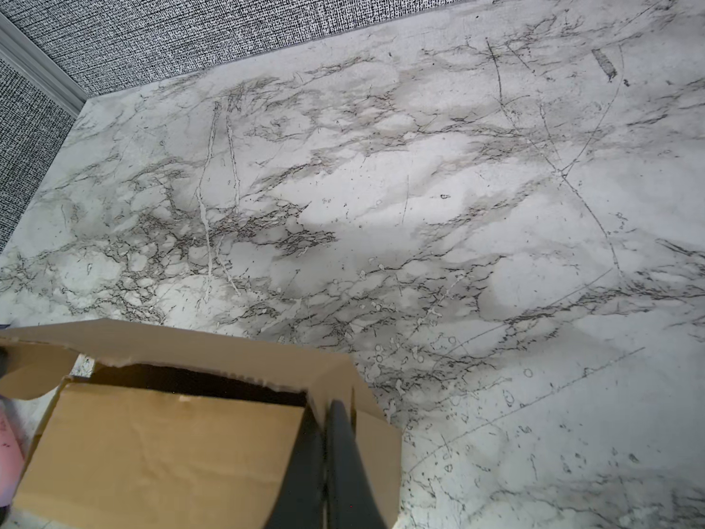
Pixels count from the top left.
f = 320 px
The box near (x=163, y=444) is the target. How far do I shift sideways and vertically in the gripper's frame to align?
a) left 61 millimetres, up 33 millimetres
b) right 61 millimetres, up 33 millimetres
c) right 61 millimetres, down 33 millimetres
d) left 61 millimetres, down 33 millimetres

d

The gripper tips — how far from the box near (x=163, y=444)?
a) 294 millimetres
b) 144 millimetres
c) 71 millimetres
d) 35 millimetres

c

